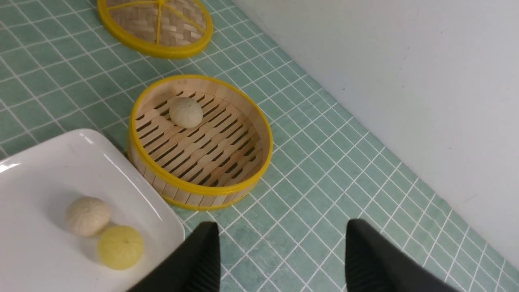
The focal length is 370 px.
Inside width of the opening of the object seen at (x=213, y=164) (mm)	217 millimetres
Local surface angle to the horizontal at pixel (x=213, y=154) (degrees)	1°
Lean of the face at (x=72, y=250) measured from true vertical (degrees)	89°
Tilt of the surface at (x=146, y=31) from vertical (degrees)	79°
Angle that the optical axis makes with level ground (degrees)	47°
